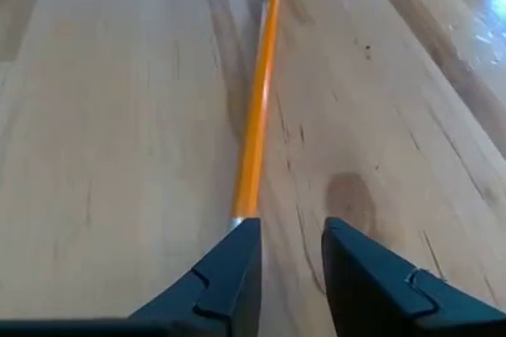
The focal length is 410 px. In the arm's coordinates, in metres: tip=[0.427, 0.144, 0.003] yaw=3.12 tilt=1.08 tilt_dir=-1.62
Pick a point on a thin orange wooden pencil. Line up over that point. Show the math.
Thin orange wooden pencil: pixel (246, 190)
Going straight down, the gripper lands at: (293, 258)
Gap right in the image ≈ -0.014 m
Gap up in the image ≈ 0.022 m
Image right, in the arm's axes = (cos(yaw), sin(yaw)) = (cos(3.12), sin(3.12)) = (-1.000, 0.022)
Image up, in the arm's axes = (-sin(yaw), cos(yaw)) = (-0.022, -1.000)
Move = gap right × image right + gap up × image up = -0.014 × (-1.000, 0.022) + 0.022 × (-0.022, -1.000) = (0.014, -0.022) m
New position = tip + move = (0.427, 0.144) + (0.014, -0.022) = (0.441, 0.122) m
Distance to move = √(0.014² + (-0.022)²) = 0.026 m
Lined up before the move (within 0.02 m)? 0.026 ≥ 0.02, so no
